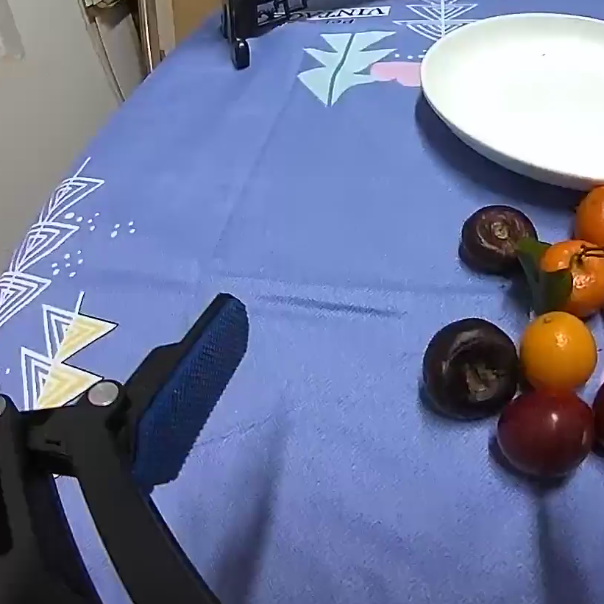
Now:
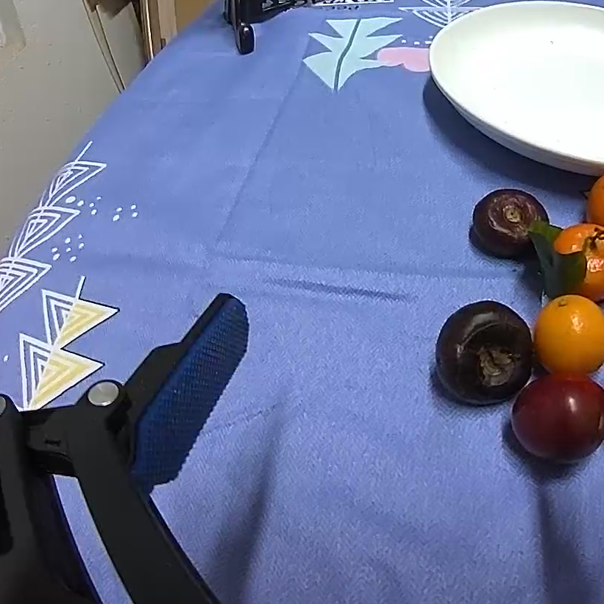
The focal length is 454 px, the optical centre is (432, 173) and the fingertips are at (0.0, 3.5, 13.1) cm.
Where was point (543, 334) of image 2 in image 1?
[528, 350]
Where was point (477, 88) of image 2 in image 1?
[468, 104]
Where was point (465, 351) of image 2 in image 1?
[450, 367]
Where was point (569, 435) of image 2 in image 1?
[553, 449]
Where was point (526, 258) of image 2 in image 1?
[514, 274]
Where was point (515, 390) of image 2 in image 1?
[500, 405]
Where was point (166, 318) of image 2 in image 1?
[163, 332]
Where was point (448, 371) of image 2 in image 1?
[434, 387]
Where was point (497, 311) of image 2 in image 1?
[482, 329]
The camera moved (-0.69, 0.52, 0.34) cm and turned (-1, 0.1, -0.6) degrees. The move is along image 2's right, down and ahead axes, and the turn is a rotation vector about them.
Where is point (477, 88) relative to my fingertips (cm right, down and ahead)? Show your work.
Match in image 1: (468, 104)
Lens distortion: small
Without the rotation = (468, 104) rotated by (1, -0.1, 0.6) degrees = (468, 96)
Shift in x = 468 - 477 = -9 px, too small to triangulate
Depth: about 35.9 cm
Right of the camera: about 3.7 cm
Down from the camera: about -6.8 cm
From the fingertips = (right, down, depth) - fingertips = (3.7, -6.8, 35.9) - (0.0, 3.5, 13.1) = (3.7, -10.3, 22.8) cm
Is that point where the fingertips would close? no
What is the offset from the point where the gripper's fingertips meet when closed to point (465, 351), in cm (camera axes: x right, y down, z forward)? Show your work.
Match in image 1: (450, 367)
Lens distortion: noticeable, but triangulation still works here
Without the rotation = (450, 367) rotated by (1, -0.1, 0.6) degrees = (447, 358)
Shift in x = 447 - 465 = -18 px
Pixels from centre = 447 - 432 = 15 px
Depth = (focal length * move right - pixels from centre * move ahead) / shift = (454 * (-0.69) - 15 * 0.34) / (-18) = (-313.26 - 5.1) / (-18) = -318.36 / (-18) = 17.7 cm
Right of the camera: about 1.4 cm
Down from the camera: about 7.3 cm
From the fingertips = (right, down, depth) - fingertips = (1.4, 7.3, 17.7) - (0.0, 3.5, 13.1) = (1.4, 3.8, 4.6) cm
Is that point where the fingertips would close? no
